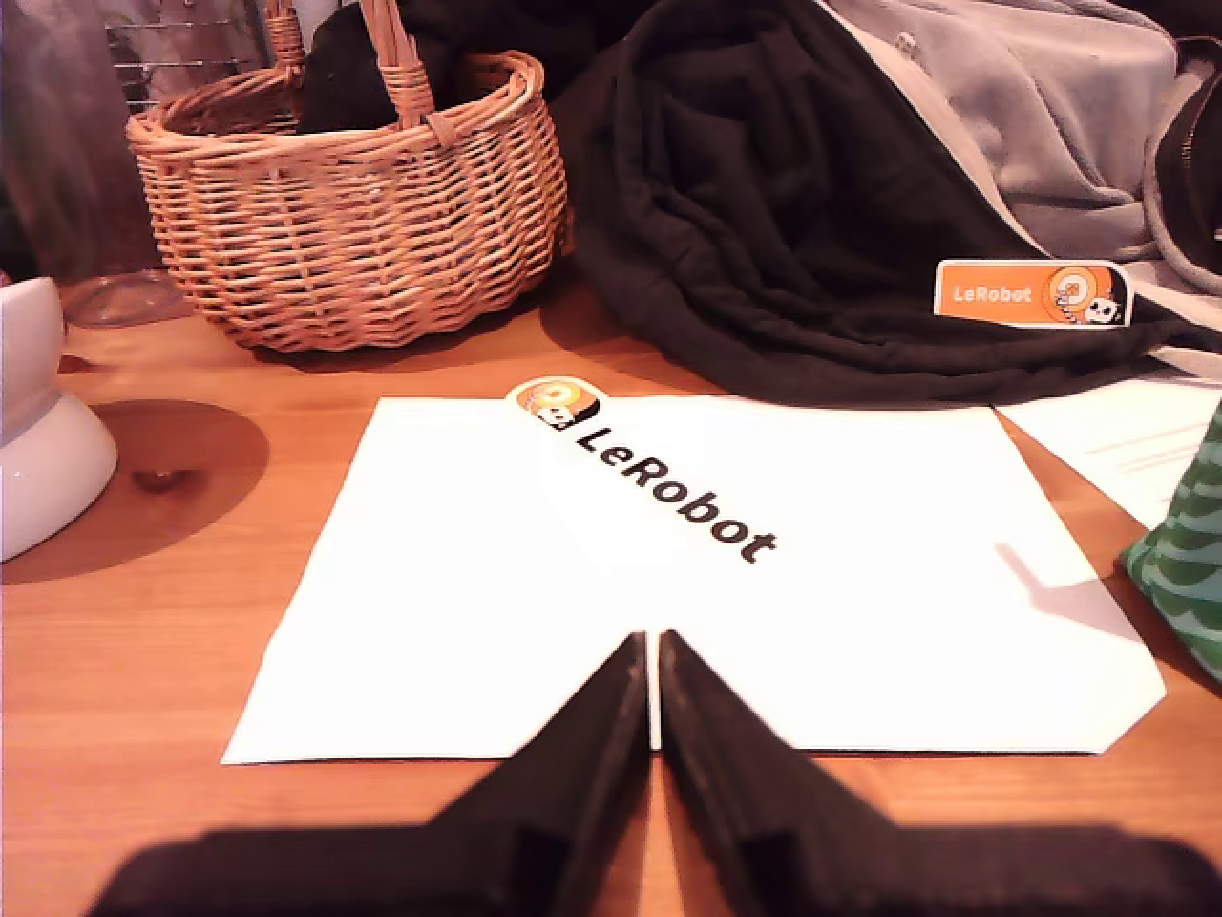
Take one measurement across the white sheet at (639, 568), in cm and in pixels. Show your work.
Real size ≈ 29.5 cm
Opposite edges: (305, 574), (1086, 562)
Size in pixels = √((1086 − 305)² + (574 − 562)²) = 781 px
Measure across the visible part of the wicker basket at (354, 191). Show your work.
Real size ≈ 21.0 cm
Opposite edges: (150, 211), (554, 127)
Size in pixels = √((554 − 150)² + (211 − 127)²) = 413 px
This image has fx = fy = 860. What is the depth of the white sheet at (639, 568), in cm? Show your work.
Distance from the camera = focal length × real size / size in pixels = 860 × 29.5 / 781 = 32.5 cm
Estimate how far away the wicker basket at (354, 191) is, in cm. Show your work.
Distance from the camera = focal length × real size / size in pixels = 860 × 21.0 / 413 = 43.7 cm
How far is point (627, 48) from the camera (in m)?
0.444
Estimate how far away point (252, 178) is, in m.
0.394
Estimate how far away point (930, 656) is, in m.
0.290
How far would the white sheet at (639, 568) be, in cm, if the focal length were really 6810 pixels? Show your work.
Distance from the camera = focal length × real size / size in pixels = 6810 × 29.5 / 781 = 257.2 cm
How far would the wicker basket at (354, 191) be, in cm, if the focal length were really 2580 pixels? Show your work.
Distance from the camera = focal length × real size / size in pixels = 2580 × 21.0 / 413 = 131.2 cm
